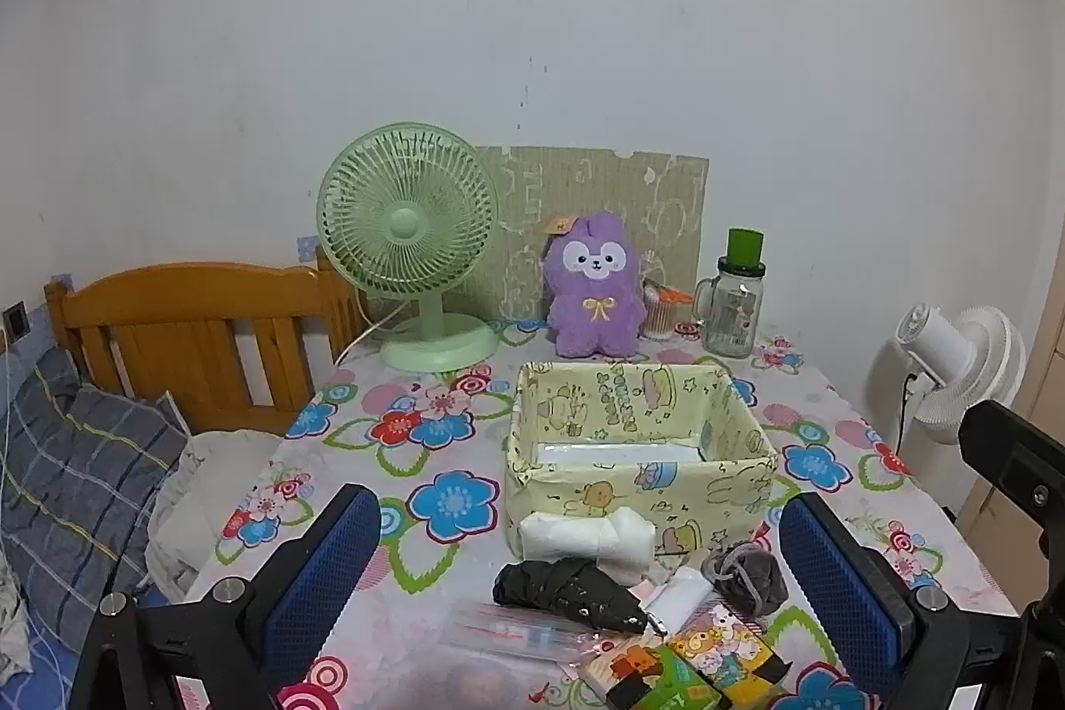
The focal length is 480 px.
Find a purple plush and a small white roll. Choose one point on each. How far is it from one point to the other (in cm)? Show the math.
Purple plush: pixel (595, 292), depth ~ 67.2 cm
Small white roll: pixel (678, 595), depth ~ 30.1 cm
Offset in the image plane ~ 25.6 cm
Depth offset = 67.2 - 30.1 = 37.1 cm
Total distance = sqrt(offset in the image plane**2 + depth offset**2) = sqrt(25.6**2 + 37.1**2) = 45.1 cm
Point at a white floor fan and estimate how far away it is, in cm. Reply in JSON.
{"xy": [955, 368], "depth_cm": 69.5}
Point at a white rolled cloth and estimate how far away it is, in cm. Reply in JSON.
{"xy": [586, 536], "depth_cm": 30.2}
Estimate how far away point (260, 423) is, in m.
0.811
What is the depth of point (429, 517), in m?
0.394
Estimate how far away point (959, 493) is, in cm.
115.9
